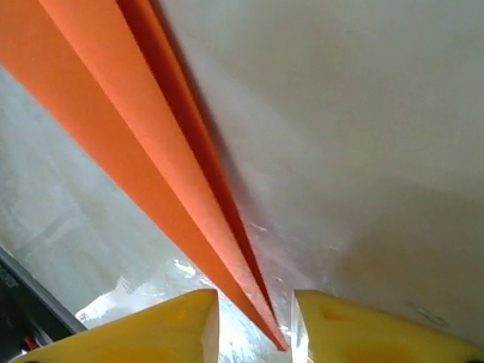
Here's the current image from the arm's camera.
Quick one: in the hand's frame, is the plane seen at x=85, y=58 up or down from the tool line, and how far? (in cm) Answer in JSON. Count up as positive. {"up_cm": 4.1}
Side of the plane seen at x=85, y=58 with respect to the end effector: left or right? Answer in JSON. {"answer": "left"}
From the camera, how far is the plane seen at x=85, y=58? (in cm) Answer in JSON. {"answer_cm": 10.9}
